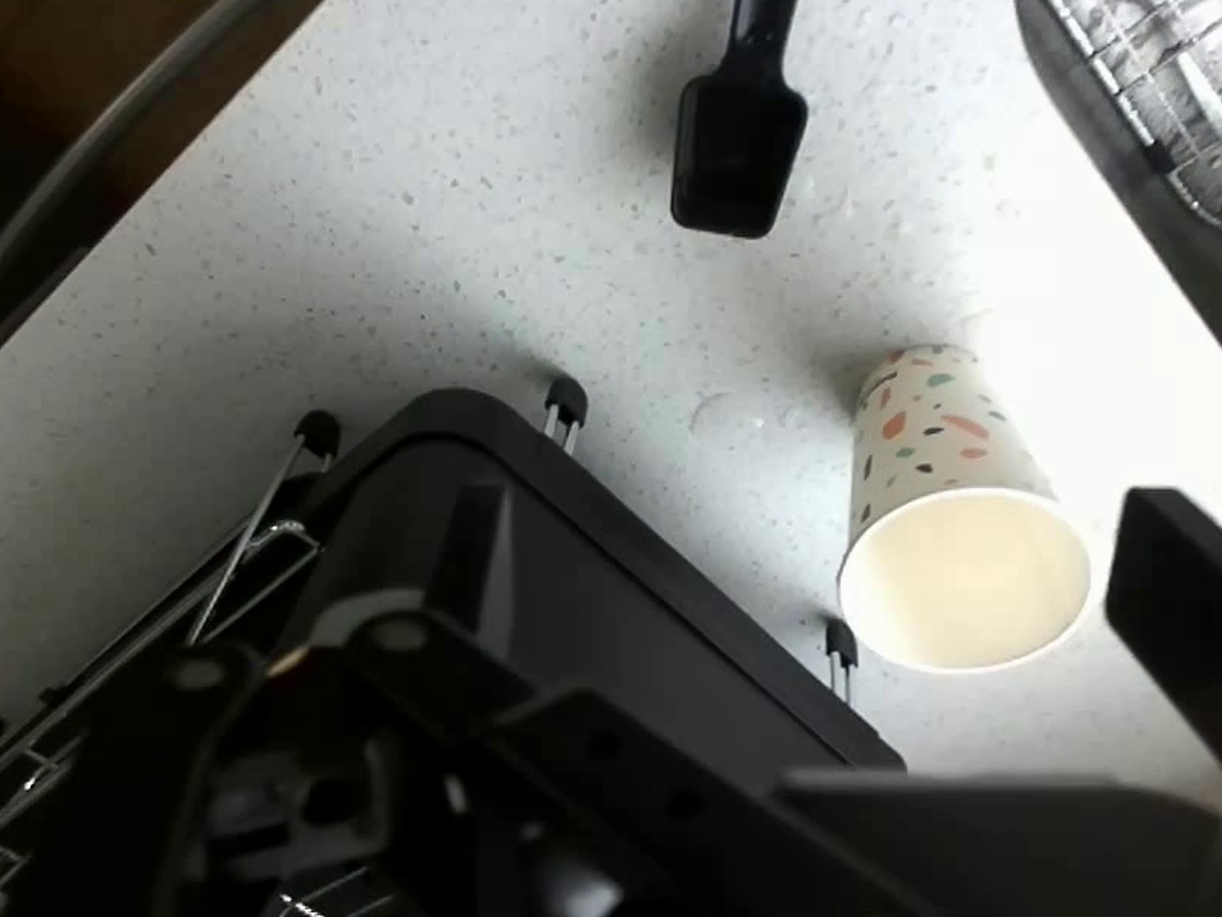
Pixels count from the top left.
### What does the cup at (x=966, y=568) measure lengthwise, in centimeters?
11.9 cm.

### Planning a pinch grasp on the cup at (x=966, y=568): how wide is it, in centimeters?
7.8 cm.

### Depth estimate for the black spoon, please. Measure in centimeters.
38.4 cm.

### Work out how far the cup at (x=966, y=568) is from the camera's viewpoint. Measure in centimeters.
40.8 cm.

